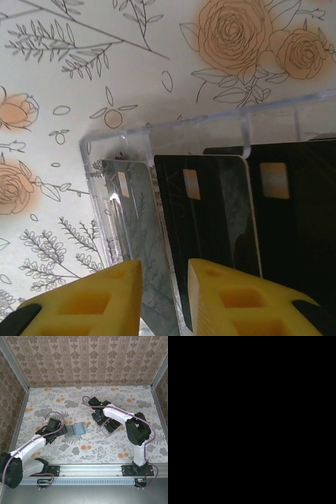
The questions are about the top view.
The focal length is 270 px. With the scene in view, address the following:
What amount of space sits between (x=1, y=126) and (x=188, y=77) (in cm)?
9.6

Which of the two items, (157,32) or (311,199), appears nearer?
(311,199)

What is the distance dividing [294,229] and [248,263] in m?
0.02

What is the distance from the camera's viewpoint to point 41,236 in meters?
0.14

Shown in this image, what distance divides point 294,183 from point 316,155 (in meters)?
0.01

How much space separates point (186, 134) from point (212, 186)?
0.203ft

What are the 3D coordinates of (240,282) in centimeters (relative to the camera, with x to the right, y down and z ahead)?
(1.9, 3.0, 7.3)

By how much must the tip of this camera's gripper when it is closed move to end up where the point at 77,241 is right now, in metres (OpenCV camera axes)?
(-0.048, 0.003, 0.051)

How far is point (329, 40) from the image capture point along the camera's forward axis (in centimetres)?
15.2

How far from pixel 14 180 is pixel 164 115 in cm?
8.3

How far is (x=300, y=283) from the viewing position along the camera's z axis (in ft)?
0.27

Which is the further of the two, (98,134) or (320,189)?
(98,134)

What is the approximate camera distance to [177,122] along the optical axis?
0.14m

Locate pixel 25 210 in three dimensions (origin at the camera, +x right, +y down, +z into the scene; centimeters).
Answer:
(-7.3, 2.2, 13.8)

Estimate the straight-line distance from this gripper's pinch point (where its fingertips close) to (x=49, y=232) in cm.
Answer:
7.8

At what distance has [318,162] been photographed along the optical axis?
0.07 m

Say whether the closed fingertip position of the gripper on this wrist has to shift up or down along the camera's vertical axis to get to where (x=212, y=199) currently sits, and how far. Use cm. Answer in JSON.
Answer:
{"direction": "up", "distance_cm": 2.5}

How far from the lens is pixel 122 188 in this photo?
5.04 inches

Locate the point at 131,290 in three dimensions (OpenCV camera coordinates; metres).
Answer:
(-0.009, 0.031, 0.070)

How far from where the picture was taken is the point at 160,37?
0.450 ft

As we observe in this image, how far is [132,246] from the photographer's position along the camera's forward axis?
0.13 metres

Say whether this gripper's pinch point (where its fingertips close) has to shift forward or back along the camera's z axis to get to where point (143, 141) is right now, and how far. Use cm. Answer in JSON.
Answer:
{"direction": "forward", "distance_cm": 4.9}

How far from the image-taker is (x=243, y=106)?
149mm

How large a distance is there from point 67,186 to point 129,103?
0.175 ft
